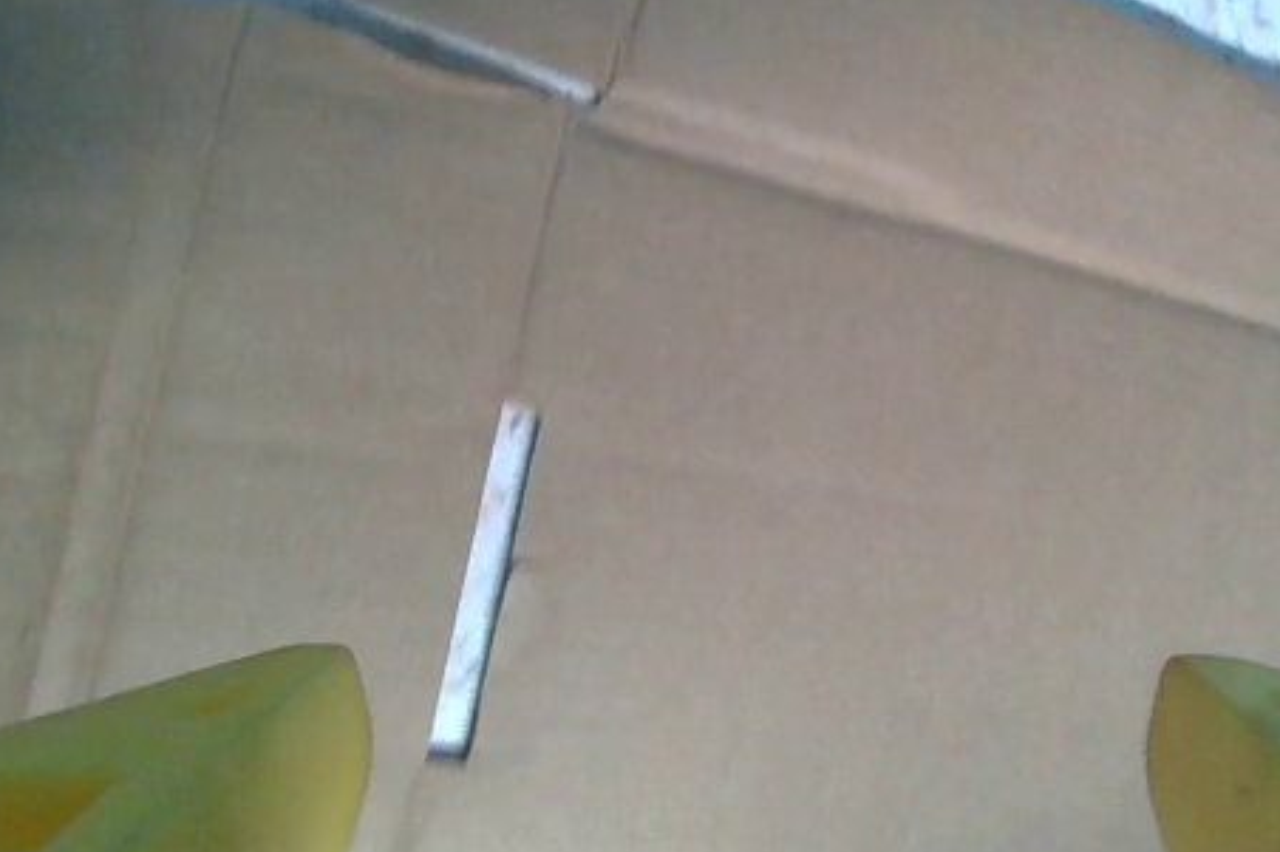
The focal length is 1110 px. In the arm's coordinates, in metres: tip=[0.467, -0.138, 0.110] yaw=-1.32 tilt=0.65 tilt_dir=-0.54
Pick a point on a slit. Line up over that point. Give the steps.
Slit: pixel (485, 578)
Spot straight below the gripper: (480, 501)
Offset right in the image ≈ 0.001 m
Offset up in the image ≈ -0.013 m
Image right, in the arm's axes = (cos(yaw), sin(yaw)) = (cos(-1.32), sin(-1.32)) = (0.248, -0.969)
Image up, in the arm's axes = (-sin(yaw), cos(yaw)) = (0.969, 0.248)
Move = offset right · image right + offset up · image up = 0.001 · (0.248, -0.969) + (-0.013) · (0.969, 0.248) = (-0.012, -0.004) m
New position = tip + move = (0.467, -0.138) + (-0.012, -0.004) = (0.455, -0.142) m
Length of the move = √((-0.012)² + (-0.004)²) = 0.013 m
Lined up before moving (within 0.02 m)? 0.013 < 0.02, so yes
